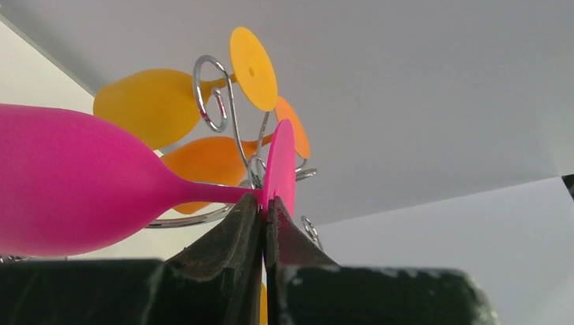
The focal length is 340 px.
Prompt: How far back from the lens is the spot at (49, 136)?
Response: 12 cm

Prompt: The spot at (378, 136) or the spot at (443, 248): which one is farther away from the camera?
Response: the spot at (443, 248)

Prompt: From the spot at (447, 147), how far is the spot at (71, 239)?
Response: 86 cm

